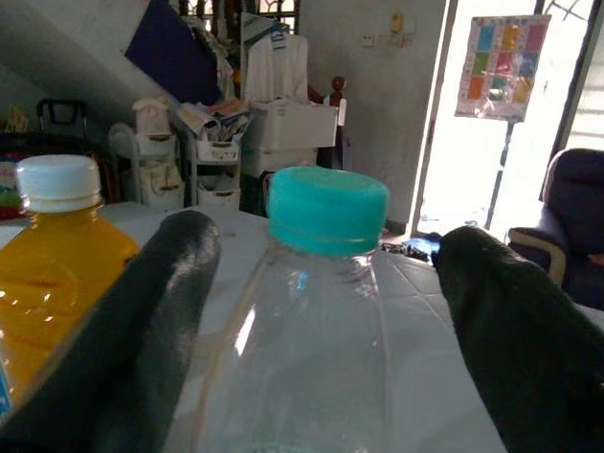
the point at <362, 190> observed depth: 3.2 inches.
range to the point at <52, 218>: 6.3 inches.
the point at <376, 189> z-depth: 3.3 inches.
the point at <58, 419>/the point at <174, 233> closer to camera: The point at <58, 419>.
3D distance between the point at <52, 218> and the point at <498, 310>: 6.6 inches.
depth to the point at <498, 310>: 3.0 inches.
range to the point at <276, 202>: 3.3 inches.
the point at <376, 189> ↔ the point at <362, 190> distance: 0.2 inches.
